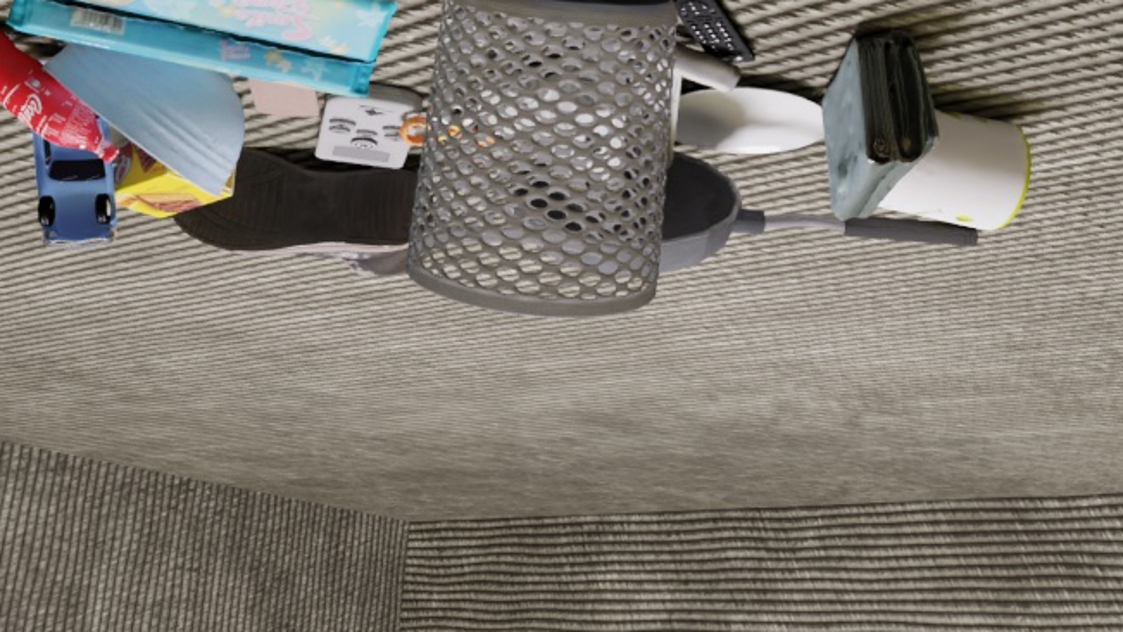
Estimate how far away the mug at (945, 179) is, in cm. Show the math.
Edge pixels: (893, 186), (1019, 211)
Physical size: about 9.5 cm
Size in pixels = sqrt((1019 - 893)^2 + (211 - 186)^2) = 128 px
Focal length: about 1580 px
Distance from the camera = focal length * physical size / size in pixels = 1580 * 9.5 / 128 = 117.3 cm
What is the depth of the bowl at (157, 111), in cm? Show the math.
Edge pixels: (54, 55), (232, 173)
Physical size: about 15.1 cm
Size in pixels = sqrt((232 - 54)^2 + (173 - 55)^2) = 214 px
Distance from the camera = focal length * physical size / size in pixels = 1580 * 15.1 / 214 = 111.5 cm
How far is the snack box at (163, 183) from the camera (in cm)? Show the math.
Edge pixels: (117, 168), (232, 193)
Physical size: about 9.3 cm
Size in pixels = sqrt((232 - 117)^2 + (193 - 168)^2) = 118 px
Distance from the camera = focal length * physical size / size in pixels = 1580 * 9.3 / 118 = 124.5 cm
